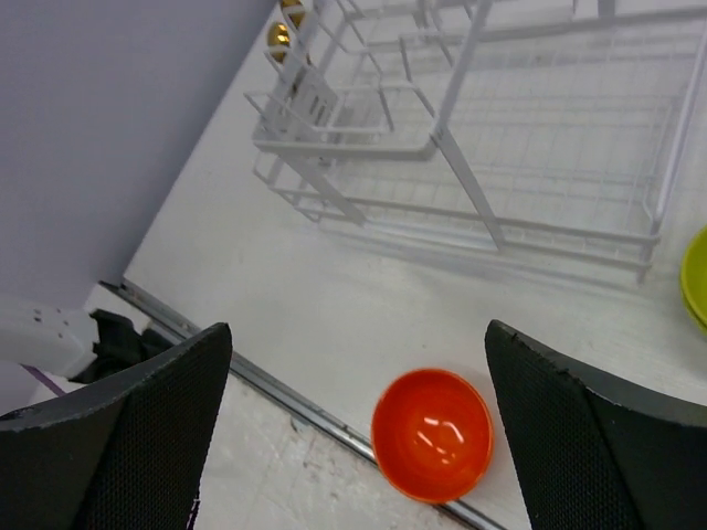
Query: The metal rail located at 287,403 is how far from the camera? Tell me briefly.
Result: 51.6 cm, roughly.
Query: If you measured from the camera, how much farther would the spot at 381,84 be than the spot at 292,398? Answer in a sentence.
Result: My estimate is 11.6 cm.
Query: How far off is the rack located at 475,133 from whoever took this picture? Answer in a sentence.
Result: The rack located at 475,133 sits about 52.9 cm away.
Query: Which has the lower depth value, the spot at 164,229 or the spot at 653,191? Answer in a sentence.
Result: The closer one is the spot at 653,191.
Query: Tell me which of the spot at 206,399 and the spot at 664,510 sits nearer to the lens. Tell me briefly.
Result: The spot at 664,510.
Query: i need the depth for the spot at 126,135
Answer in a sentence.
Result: It's 75.8 cm away.
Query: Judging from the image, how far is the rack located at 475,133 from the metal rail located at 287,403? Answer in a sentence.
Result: That's roughly 39.7 cm.
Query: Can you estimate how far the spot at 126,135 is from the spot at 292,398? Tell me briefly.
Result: Roughly 56.7 cm in a straight line.
